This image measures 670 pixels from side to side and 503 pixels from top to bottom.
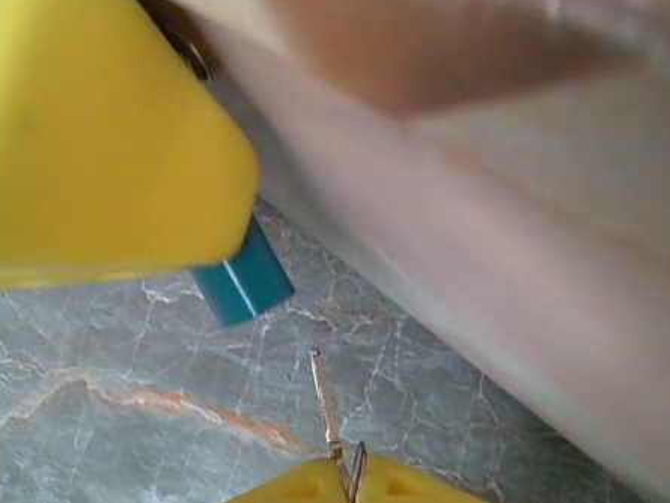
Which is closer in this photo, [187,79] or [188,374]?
[187,79]

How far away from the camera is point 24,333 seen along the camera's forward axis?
0.188 metres

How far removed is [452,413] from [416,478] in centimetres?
5.7

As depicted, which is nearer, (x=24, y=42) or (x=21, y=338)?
(x=24, y=42)

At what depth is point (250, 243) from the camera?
85mm

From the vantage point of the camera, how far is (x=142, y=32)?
0.061 metres

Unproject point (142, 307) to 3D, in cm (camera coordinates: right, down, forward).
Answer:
(-5.7, 1.7, 17.6)

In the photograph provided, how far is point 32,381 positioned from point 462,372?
0.130 m

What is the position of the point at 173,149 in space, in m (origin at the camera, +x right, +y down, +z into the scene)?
(-0.018, -0.011, 0.067)

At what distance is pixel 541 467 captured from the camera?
0.412ft

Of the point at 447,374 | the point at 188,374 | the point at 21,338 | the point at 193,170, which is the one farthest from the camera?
the point at 21,338

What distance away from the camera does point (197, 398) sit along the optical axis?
6.28 inches

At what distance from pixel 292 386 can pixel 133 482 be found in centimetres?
5.2

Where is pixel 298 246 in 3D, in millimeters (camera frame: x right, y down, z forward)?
(-10, -1, 165)

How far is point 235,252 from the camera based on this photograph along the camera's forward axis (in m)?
0.081

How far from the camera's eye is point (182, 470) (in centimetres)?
15.4

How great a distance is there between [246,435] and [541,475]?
0.239 feet

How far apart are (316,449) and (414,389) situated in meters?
0.029

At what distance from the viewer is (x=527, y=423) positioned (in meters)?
0.130

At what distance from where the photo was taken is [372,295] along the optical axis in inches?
6.02

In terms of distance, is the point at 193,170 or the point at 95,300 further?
the point at 95,300

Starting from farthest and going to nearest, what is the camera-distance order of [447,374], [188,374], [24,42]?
[188,374] > [447,374] > [24,42]

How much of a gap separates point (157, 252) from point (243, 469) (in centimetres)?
9.9
